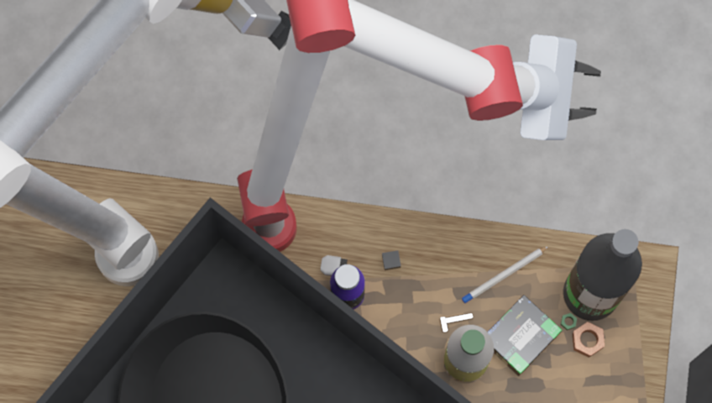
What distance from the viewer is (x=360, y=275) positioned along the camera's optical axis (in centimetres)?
216.5

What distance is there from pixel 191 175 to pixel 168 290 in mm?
1027

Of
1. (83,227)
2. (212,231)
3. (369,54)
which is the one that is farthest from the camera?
(212,231)

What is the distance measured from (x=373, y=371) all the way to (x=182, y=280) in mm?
280

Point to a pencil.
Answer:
(503, 274)

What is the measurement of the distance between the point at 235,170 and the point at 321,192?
0.557 ft

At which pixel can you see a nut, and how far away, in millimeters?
(593, 331), 2221 millimeters

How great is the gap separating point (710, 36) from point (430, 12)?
54.9 cm

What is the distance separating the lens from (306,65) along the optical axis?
161.3cm

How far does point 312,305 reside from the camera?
220.8 cm

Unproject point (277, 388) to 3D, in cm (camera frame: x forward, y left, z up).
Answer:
(214.1, 10.0, -23.8)

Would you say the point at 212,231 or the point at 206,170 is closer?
the point at 212,231

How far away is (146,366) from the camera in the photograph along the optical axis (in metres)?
2.188

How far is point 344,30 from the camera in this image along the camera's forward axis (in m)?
1.513

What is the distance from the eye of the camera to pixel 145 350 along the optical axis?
7.139 ft

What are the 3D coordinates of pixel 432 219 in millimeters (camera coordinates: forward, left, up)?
(2278, -104, -24)

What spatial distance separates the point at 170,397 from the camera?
219.4cm

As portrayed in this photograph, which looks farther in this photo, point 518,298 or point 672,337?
point 672,337

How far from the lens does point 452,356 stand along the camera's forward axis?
2.117 m
